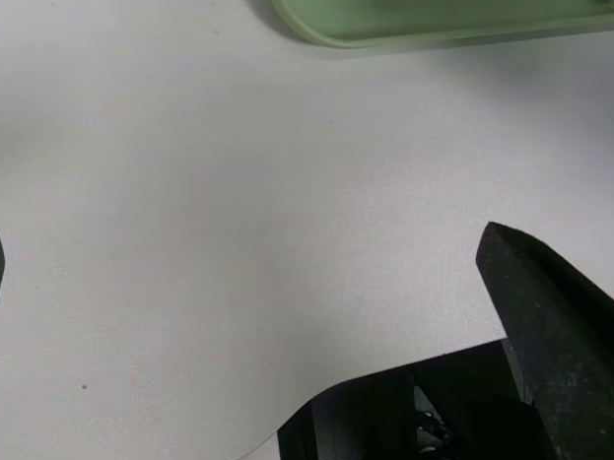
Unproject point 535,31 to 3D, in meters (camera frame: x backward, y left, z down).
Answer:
(-0.304, -0.097, -0.086)

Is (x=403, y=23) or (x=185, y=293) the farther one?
(x=403, y=23)

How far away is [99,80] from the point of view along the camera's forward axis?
22.7 cm

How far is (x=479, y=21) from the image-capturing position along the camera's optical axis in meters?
0.296

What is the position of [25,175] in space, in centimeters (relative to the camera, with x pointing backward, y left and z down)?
(-21.9, 10.2, -2.0)

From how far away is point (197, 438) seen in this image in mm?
264

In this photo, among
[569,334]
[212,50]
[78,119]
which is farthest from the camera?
[212,50]

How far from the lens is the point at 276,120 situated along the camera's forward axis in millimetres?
261

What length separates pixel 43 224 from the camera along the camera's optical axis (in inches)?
8.83

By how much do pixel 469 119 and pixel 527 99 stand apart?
3.2 centimetres

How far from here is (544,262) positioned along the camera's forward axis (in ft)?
0.380

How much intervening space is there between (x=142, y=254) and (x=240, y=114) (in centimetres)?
6.8

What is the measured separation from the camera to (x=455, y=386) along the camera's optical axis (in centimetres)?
40.8

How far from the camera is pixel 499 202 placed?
1.041 feet

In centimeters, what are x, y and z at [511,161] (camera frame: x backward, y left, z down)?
(-31.7, -9.1, -3.1)

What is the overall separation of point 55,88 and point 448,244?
0.186 meters

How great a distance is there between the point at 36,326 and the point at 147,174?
0.237 ft

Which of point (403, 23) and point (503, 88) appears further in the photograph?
point (503, 88)

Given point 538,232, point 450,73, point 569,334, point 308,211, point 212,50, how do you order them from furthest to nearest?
point 538,232 → point 450,73 → point 308,211 → point 212,50 → point 569,334

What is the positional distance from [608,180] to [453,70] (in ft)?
0.351

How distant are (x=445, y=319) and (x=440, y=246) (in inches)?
1.40

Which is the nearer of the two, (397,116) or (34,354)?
(34,354)

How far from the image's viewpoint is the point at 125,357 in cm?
24.5
